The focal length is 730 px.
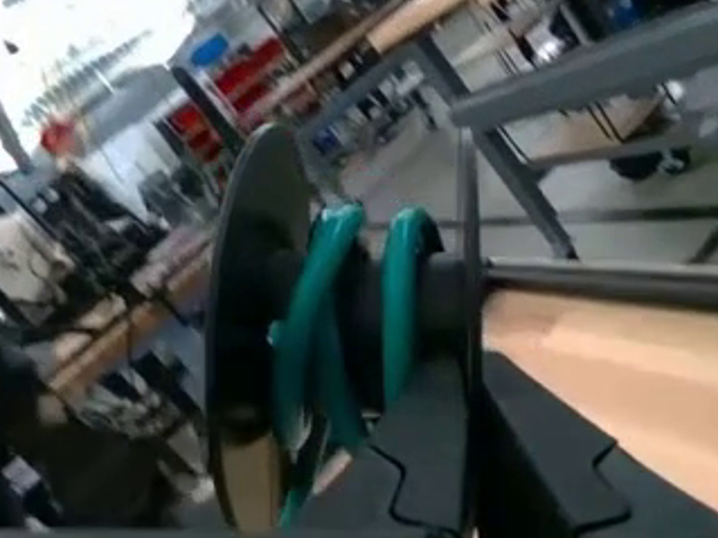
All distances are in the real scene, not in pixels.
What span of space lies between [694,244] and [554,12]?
83.2 cm

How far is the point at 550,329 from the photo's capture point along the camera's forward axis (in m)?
0.59

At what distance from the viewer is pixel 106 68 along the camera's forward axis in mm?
4853

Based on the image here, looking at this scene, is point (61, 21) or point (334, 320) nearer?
point (334, 320)

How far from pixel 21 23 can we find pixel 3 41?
0.526 ft

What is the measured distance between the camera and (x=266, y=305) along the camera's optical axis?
0.12 meters

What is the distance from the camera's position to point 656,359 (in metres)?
0.47

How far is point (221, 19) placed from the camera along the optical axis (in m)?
4.98

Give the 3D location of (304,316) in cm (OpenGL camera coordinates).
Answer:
(-0.8, -0.7, -11.3)

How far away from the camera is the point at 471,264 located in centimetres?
10.6

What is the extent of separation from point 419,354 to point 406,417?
0.03 metres

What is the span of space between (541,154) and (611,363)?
1737mm

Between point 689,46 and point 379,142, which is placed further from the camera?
point 379,142

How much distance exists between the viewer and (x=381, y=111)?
541.1 centimetres

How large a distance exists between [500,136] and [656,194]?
72.6cm

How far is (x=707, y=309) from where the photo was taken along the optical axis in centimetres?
47.0

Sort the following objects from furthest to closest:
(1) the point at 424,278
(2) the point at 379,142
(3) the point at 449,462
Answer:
1. (2) the point at 379,142
2. (1) the point at 424,278
3. (3) the point at 449,462

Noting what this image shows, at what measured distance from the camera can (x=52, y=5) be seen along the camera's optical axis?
4.71m

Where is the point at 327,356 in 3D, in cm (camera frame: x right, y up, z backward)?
(-0.5, -1.4, -11.4)

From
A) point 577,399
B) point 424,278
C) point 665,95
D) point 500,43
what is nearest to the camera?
point 424,278

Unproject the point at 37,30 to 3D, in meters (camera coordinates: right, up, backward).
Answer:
(-2.052, 1.529, -4.717)

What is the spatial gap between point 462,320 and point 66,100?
5.19m

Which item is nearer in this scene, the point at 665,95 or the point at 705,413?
the point at 705,413
